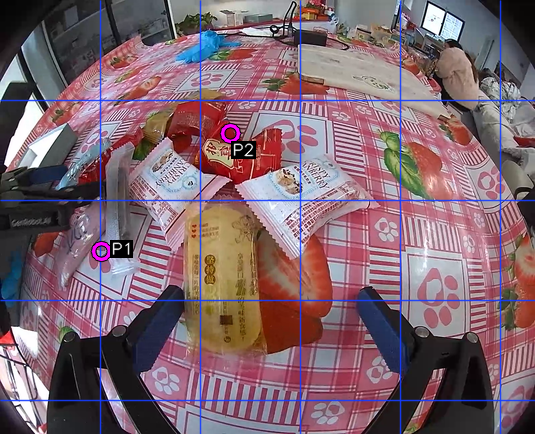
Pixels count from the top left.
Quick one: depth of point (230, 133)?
Roughly 13.2 centimetres
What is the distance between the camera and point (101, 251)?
Roughly 12.1 centimetres
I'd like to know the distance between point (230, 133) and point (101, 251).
Roughly 13.5 centimetres
